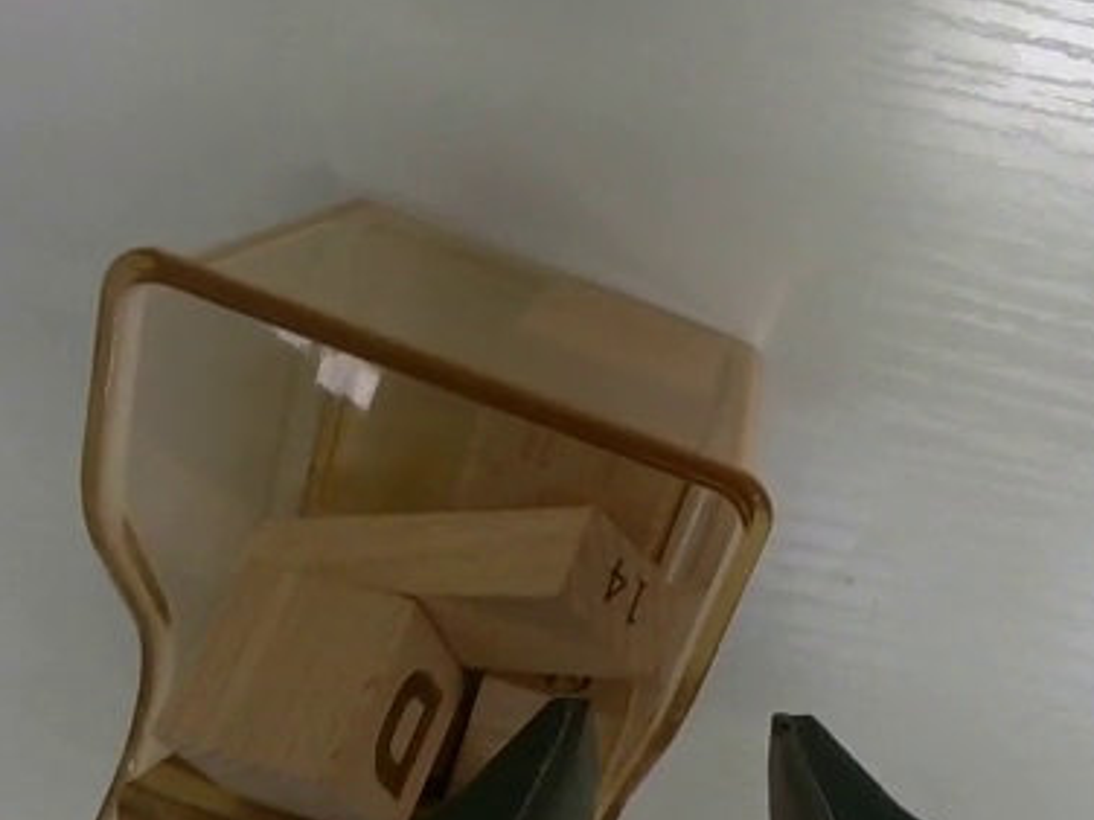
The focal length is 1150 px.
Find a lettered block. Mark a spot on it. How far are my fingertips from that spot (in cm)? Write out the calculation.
Where the fingertips would meet: pixel (671, 730), depth ≈ 14.9 cm
Lettered block: pixel (312, 708), depth ≈ 16.2 cm
Forward = object depth - fingertip depth = 16.2 - 14.9 = 1.3 cm
Right of the fingertips ≈ -5.1 cm
Down from the fingertips ≈ -0.1 cm
Total distance = sqrt(forward^2 + right^2 + down^2) = sqrt(1.3^2 + (-5.1)^2 + (-0.1)^2) = 5.3 cm
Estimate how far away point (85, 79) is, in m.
0.179
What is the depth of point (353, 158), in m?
0.180
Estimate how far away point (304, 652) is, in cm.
16.6
